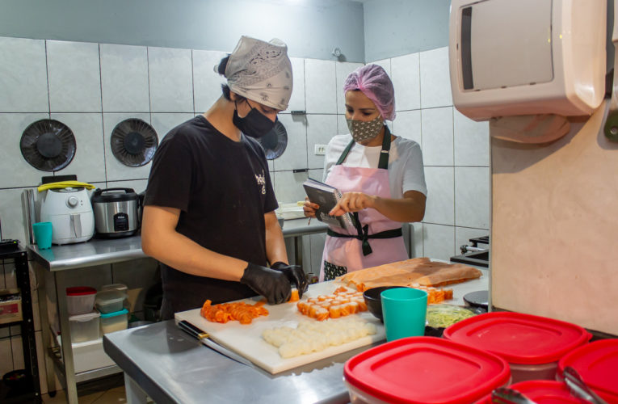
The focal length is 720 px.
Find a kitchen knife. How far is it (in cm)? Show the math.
Location: (211, 342)
Opposite edges: (178, 322), (253, 367)
Apparent size = sqrt((253 - 178)**2 + (367 - 322)**2) = 87 px
Physical size ~ 23.2 cm
Distance = focal length * physical size / apparent size = 720 * 23.2 / 87 = 192.0 cm
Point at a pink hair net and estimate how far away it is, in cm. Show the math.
Location: (374, 88)
Opposite edges: (355, 69), (394, 118)
Apparent size = sqrt((394 - 355)**2 + (118 - 69)**2) = 63 px
Physical size ~ 23.1 cm
Distance = focal length * physical size / apparent size = 720 * 23.1 / 63 = 264.0 cm
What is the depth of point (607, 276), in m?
1.650
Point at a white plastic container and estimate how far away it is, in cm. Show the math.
Location: (88, 355)
Opposite edges: (58, 343), (115, 363)
Apparent size = sqrt((115 - 58)**2 + (363 - 343)**2) = 60 px
Physical size ~ 25.9 cm
Distance = focal length * physical size / apparent size = 720 * 25.9 / 60 = 310.8 cm
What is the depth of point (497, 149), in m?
1.797
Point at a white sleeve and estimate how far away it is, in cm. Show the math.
Location: (414, 170)
Opposite edges: (412, 141), (415, 190)
Apparent size = sqrt((415 - 412)**2 + (190 - 141)**2) = 49 px
Physical size ~ 18.5 cm
Distance = focal length * physical size / apparent size = 720 * 18.5 / 49 = 271.8 cm
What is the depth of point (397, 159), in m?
2.799
